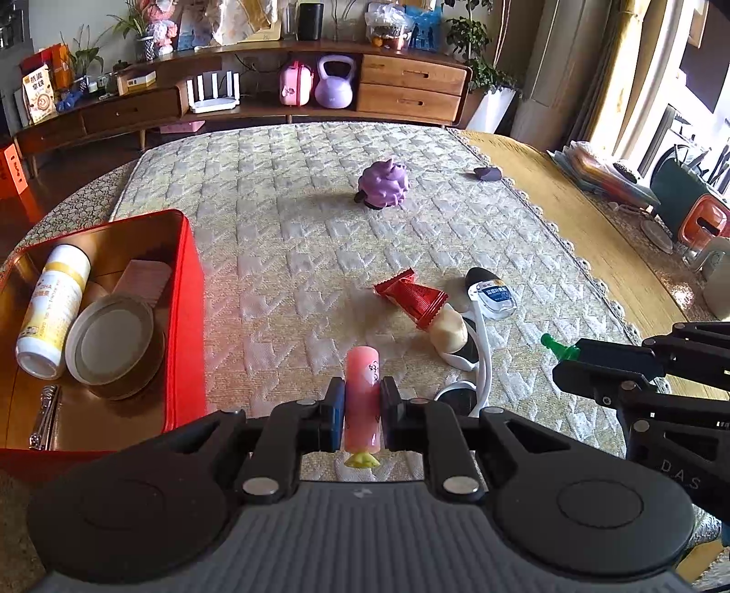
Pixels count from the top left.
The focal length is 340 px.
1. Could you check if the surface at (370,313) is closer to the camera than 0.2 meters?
no
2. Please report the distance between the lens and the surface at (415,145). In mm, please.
~479 millimeters
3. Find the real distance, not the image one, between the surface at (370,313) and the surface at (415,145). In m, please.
~0.339 meters
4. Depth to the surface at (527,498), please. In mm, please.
~52 millimeters
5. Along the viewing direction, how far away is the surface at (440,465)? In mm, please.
~66 millimeters
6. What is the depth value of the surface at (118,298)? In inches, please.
~8.1 inches
